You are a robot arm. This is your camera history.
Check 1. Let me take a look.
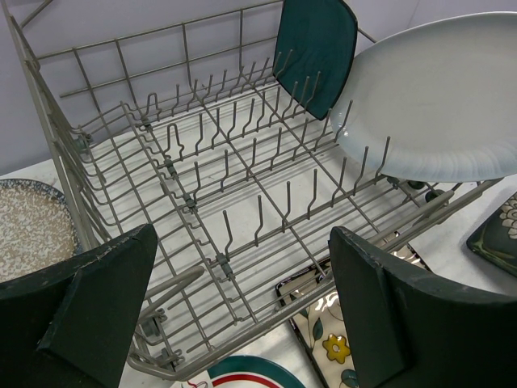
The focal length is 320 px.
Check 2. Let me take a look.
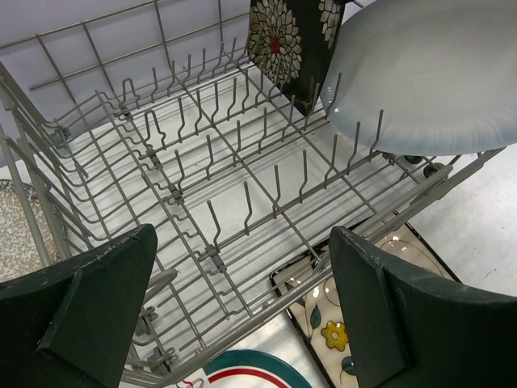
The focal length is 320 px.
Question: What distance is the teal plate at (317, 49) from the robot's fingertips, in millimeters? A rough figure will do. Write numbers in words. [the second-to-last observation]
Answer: four hundred forty-five millimetres

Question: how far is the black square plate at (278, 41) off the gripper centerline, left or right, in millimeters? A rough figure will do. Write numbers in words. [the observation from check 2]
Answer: forty-four millimetres to the right

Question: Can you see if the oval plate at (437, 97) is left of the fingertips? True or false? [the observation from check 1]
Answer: false

